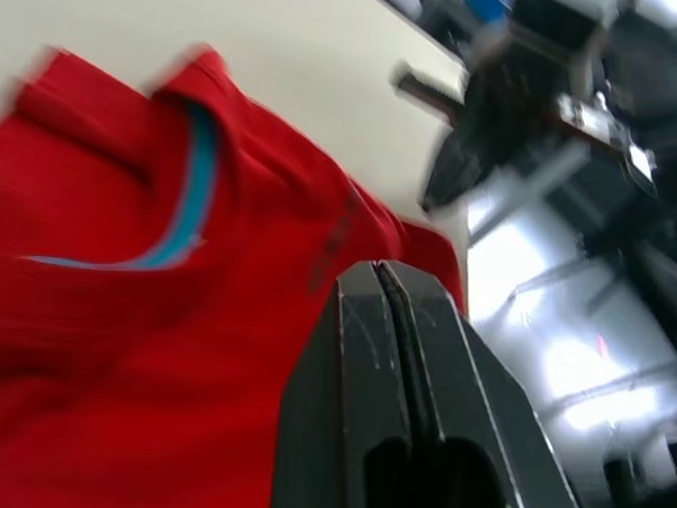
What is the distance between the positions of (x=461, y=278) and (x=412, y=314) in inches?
9.83

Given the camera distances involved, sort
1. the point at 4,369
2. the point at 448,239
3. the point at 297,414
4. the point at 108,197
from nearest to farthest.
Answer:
the point at 297,414
the point at 4,369
the point at 108,197
the point at 448,239

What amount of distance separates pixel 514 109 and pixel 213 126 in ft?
0.47

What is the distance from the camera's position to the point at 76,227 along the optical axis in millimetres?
182

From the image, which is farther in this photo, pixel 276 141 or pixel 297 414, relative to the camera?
pixel 276 141

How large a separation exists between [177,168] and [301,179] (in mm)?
65

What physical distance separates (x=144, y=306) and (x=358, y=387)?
0.13 metres

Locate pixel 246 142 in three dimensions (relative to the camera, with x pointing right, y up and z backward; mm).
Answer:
(-45, 55, -249)

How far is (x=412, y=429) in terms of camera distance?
0.06 metres

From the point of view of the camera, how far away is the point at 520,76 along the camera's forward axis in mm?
241

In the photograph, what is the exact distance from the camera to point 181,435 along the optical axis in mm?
161

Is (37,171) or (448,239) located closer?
(37,171)

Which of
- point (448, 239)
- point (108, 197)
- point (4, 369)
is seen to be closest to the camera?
point (4, 369)

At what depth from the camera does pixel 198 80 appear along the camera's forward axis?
23.7cm

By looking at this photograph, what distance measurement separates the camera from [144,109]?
0.23 meters

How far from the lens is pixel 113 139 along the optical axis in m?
0.21

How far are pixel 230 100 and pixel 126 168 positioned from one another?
63 mm

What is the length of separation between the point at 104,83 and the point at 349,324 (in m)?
0.20

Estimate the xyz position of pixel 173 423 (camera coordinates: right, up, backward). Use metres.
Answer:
(-0.052, -0.053, -0.162)

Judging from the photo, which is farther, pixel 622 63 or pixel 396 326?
pixel 622 63

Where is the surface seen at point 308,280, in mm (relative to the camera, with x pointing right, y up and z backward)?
(-14, -12, -235)

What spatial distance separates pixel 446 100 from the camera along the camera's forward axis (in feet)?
0.85

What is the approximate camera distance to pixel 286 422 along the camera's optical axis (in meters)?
0.06
